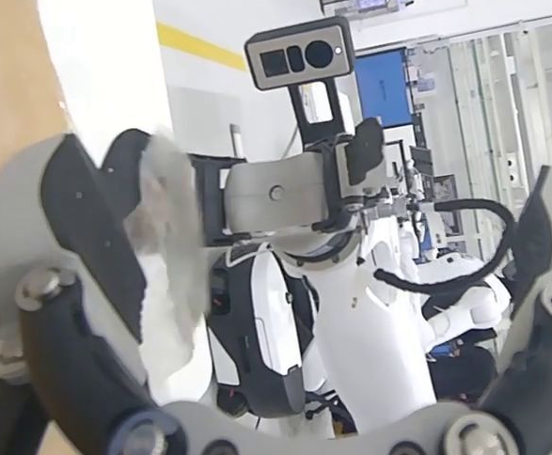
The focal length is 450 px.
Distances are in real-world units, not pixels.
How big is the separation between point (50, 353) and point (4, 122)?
11.5 centimetres

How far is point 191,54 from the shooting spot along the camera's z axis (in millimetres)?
2232

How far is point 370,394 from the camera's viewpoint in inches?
14.70

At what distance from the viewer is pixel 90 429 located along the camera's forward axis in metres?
0.075

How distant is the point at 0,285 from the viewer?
8.5 cm

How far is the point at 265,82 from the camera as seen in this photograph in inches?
11.12

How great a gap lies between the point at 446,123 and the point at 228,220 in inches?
277.00

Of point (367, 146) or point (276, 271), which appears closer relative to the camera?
point (367, 146)

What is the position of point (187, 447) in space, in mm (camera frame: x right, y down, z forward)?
(-12, 31, 69)

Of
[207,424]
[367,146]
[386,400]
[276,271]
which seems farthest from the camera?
[276,271]

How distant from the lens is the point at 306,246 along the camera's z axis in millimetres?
285

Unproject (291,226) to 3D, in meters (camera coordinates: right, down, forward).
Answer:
(0.009, -0.001, 0.241)

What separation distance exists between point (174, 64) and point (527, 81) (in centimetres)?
588.3

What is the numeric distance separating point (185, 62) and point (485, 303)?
173.4 centimetres

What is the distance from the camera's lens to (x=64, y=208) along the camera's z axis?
9.2 centimetres

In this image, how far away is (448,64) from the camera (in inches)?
251.66

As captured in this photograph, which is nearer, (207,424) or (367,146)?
(207,424)

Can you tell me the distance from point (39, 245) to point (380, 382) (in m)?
0.333

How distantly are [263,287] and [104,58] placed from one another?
4.710ft

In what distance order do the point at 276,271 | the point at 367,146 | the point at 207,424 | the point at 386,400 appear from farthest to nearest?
1. the point at 276,271
2. the point at 386,400
3. the point at 367,146
4. the point at 207,424

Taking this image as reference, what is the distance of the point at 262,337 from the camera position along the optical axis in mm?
1821

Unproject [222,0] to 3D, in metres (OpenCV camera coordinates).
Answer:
(-0.337, -1.384, 2.590)
